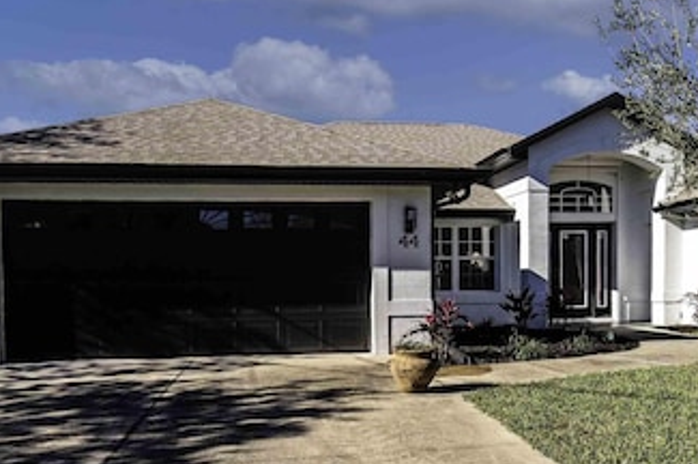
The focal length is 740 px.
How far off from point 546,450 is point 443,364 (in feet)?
16.8

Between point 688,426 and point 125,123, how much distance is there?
10.7 meters

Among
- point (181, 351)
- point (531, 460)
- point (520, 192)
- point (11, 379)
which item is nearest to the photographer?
point (531, 460)

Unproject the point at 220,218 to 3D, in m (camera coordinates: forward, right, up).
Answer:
(12.61, -2.15, 0.21)

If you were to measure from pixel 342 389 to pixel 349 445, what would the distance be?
2795 mm

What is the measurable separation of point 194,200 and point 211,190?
13.6 inches

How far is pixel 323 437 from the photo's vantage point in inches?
267

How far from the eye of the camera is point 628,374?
32.3ft

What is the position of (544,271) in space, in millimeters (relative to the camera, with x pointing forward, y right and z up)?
(16329, 4305, -899)

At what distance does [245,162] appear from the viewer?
12.0 m

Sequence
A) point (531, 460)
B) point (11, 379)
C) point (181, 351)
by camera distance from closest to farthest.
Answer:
point (531, 460) < point (11, 379) < point (181, 351)

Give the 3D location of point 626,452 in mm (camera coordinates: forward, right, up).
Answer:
(5940, 2280, -1811)

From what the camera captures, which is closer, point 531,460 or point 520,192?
point 531,460

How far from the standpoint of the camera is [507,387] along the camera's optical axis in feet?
30.4

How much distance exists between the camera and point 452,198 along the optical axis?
1456 centimetres

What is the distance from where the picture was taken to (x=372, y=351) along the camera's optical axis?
12783 mm

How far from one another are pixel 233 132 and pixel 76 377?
5.28 metres

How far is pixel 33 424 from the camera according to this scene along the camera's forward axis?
24.4 feet

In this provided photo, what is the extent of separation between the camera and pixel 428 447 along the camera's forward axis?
6.36 metres

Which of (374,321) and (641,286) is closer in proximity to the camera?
(374,321)

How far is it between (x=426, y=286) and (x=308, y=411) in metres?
5.16

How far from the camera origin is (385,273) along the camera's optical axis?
12653 mm
